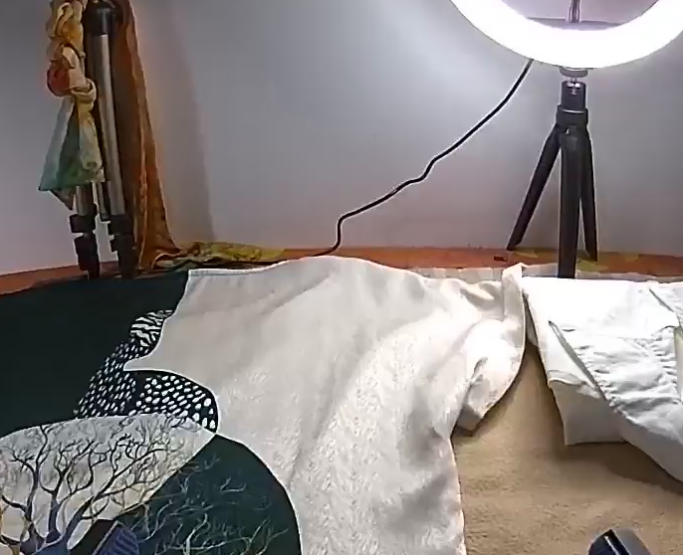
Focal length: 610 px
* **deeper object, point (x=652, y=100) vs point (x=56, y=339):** point (x=652, y=100)
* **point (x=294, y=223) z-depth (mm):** 720
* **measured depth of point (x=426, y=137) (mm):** 674
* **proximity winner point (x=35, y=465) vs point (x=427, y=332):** point (x=35, y=465)
